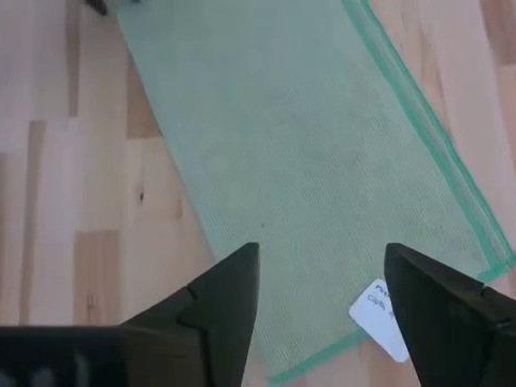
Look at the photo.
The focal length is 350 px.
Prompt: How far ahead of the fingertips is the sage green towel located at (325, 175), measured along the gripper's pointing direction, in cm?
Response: About 16.9cm along the axis.

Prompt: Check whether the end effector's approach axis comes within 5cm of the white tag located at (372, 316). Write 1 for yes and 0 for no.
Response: 0

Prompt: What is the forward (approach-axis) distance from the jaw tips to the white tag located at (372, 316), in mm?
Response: Around 113mm to go.

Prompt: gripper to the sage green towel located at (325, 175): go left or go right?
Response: Right, as far as I can tell.

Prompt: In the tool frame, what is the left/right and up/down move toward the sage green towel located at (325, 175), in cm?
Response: You'd move 1.7cm right and 2.6cm down.

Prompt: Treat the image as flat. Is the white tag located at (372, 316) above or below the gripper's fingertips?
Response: In the image, the white tag located at (372, 316) is below the gripper's fingertips.

